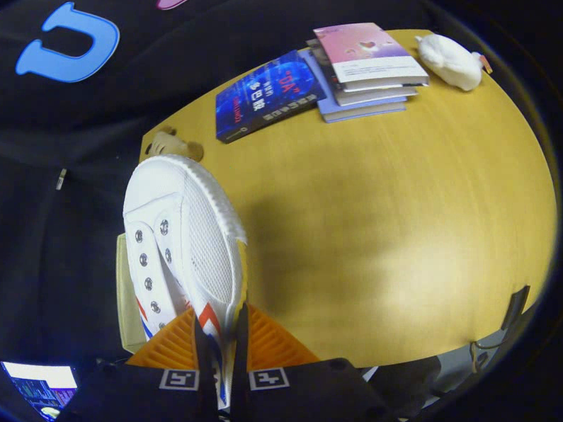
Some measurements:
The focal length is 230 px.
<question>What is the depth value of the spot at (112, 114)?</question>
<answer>In camera coordinates, the spot at (112, 114) has a depth of 0.612 meters.</answer>
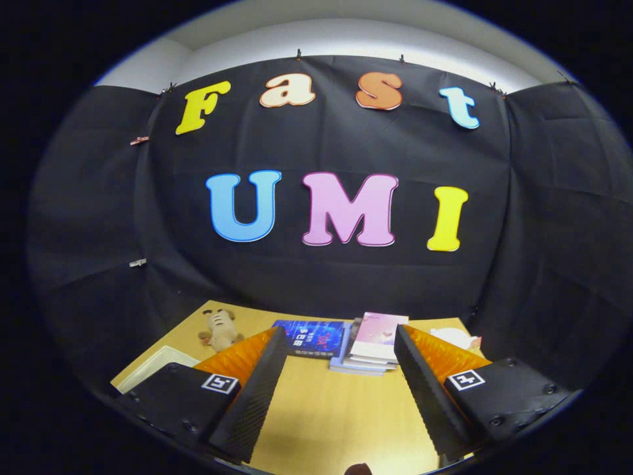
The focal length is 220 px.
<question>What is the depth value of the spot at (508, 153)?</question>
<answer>In camera coordinates, the spot at (508, 153) has a depth of 0.605 meters.</answer>
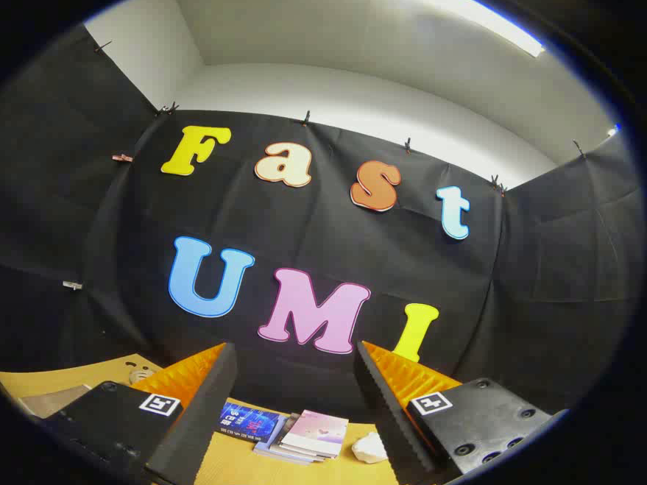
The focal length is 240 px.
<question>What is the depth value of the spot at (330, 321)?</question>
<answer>In camera coordinates, the spot at (330, 321) has a depth of 0.818 meters.</answer>
